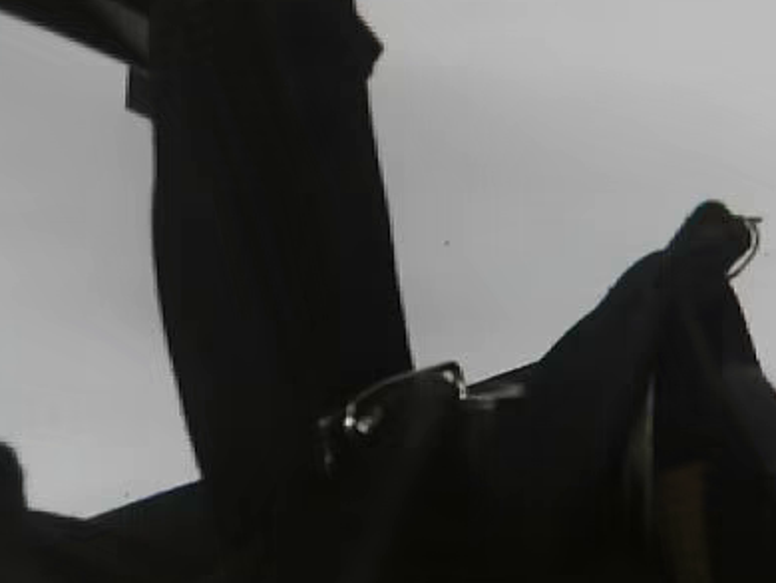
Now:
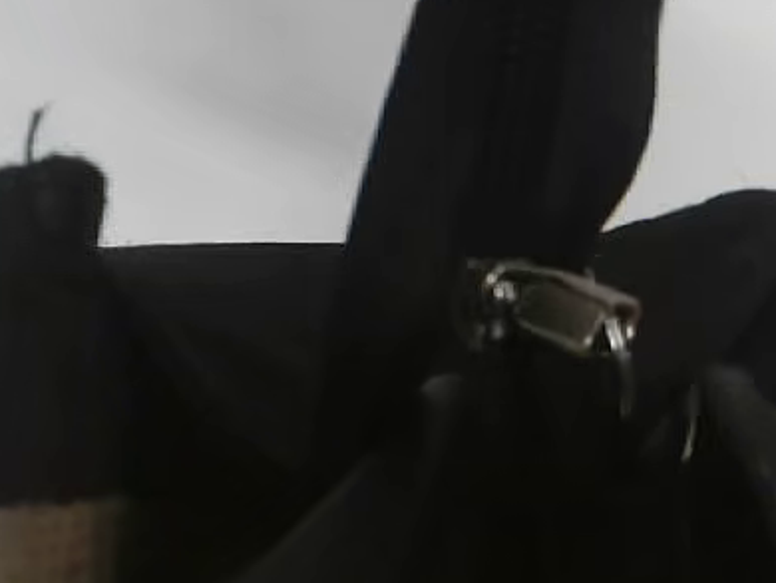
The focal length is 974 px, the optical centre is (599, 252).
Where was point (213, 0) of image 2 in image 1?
[123, 249]
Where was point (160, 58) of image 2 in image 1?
[87, 321]
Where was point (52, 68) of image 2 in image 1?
out of view
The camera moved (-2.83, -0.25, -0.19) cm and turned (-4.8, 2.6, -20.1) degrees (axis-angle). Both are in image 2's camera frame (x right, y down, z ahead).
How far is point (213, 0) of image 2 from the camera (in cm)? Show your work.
Same point in image 1: (123, 249)
Lens distortion: small
Corrected for the turn = (123, 249) rotated by (4.8, -2.6, 20.1) degrees = (108, -9)
Parallax in x = 108 − 213 = -105 px
Pixels from centre = 108 − 599 = -491 px
Depth = (focal length × move right − pixels from centre × move ahead) / parallax = (974 × (-2.83) − (-491) × (-0.19)) / (-105) = (-2756.42 − 93.29) / (-105) = -2849.71 / (-105) = 27.1 cm
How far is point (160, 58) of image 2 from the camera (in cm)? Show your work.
Same point in image 1: (87, 321)
Lens distortion: small
Corrected for the turn = (87, 321) rotated by (4.8, -2.6, 20.1) degrees = (49, 48)
Parallax in x = 49 − 160 = -111 px
Pixels from centre = 49 − 599 = -550 px
Depth = (focal length × move right − pixels from centre × move ahead) / parallax = (974 × (-2.83) − (-550) × (-0.19)) / (-111) = (-2756.42 − 104.5) / (-111) = -2860.92 / (-111) = 25.8 cm
